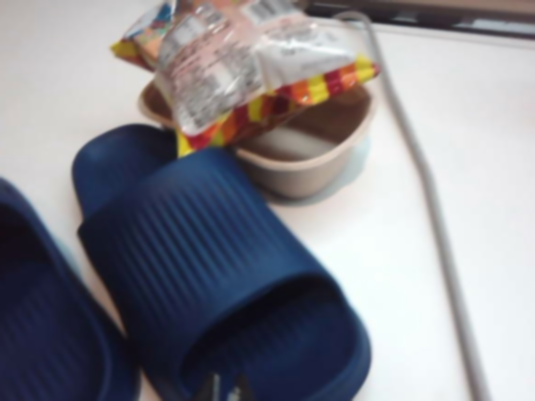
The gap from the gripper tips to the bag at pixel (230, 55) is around 8 in.
